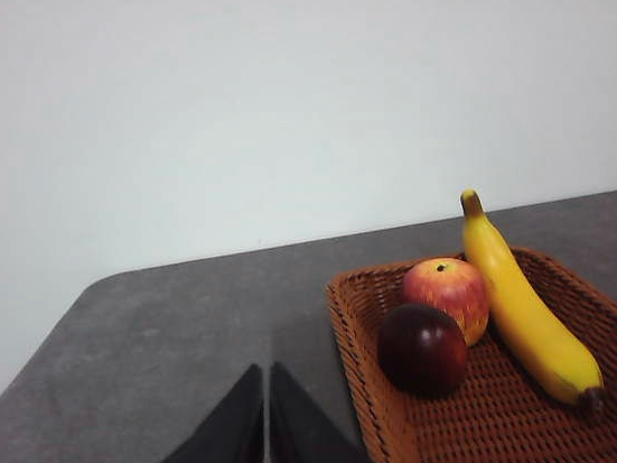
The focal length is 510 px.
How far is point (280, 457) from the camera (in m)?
0.101
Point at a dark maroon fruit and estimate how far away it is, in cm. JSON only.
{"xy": [423, 348], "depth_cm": 35.4}
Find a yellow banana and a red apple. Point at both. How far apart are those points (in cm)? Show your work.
Yellow banana: at (526, 306), depth: about 38.6 cm
Red apple: at (446, 297), depth: about 39.7 cm
Offset across the image: about 5.7 cm
Depth offset = 39.7 - 38.6 = 1.1 cm
Distance = sqrt(offset across the image^2 + depth offset^2) = sqrt(5.7^2 + 1.1^2) = 5.8 cm
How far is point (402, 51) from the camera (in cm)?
66.3
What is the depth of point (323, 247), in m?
0.736
